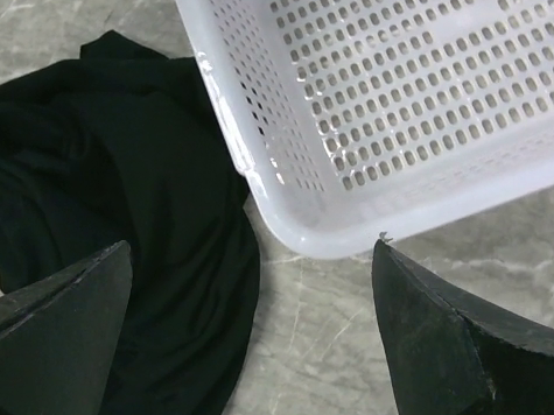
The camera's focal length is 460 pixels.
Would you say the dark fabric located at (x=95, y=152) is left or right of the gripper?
left
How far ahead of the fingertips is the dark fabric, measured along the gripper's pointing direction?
14.5 cm
